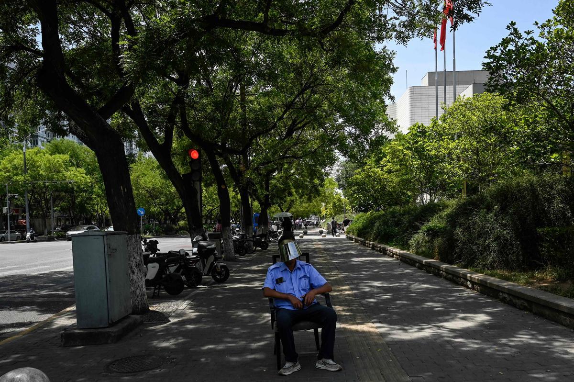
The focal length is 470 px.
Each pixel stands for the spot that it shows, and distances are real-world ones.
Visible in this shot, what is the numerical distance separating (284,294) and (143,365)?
66.6 inches

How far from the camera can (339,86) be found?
18.4 m

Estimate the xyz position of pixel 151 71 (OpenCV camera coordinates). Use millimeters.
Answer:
(-2499, -2208, 8672)

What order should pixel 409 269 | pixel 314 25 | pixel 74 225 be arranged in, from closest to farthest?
pixel 314 25 < pixel 409 269 < pixel 74 225

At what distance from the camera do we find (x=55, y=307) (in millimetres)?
9250

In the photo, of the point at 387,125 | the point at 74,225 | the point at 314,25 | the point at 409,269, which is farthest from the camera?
the point at 74,225

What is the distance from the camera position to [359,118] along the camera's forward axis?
66.7ft

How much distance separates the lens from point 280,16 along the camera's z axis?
10.2 metres

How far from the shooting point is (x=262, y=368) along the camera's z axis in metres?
4.72

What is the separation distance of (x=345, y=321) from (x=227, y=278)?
18.0 ft

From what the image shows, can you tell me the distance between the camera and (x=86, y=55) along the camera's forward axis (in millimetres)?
11359

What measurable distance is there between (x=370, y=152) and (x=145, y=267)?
43.2 ft

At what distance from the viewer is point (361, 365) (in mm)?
4691

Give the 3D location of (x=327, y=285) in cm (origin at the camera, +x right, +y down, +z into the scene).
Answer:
(43, 100, 500)

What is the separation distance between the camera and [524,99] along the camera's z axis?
9.71m

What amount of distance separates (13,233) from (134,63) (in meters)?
45.1

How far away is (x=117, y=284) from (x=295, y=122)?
16299 millimetres

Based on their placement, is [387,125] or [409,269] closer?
[409,269]

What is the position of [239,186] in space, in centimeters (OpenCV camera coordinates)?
(-215, -21, 2127)

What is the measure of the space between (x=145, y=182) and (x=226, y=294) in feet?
145

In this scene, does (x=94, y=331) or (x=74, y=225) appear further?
(x=74, y=225)

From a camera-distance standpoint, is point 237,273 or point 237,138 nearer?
point 237,273

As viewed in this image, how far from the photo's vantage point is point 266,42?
14820 mm
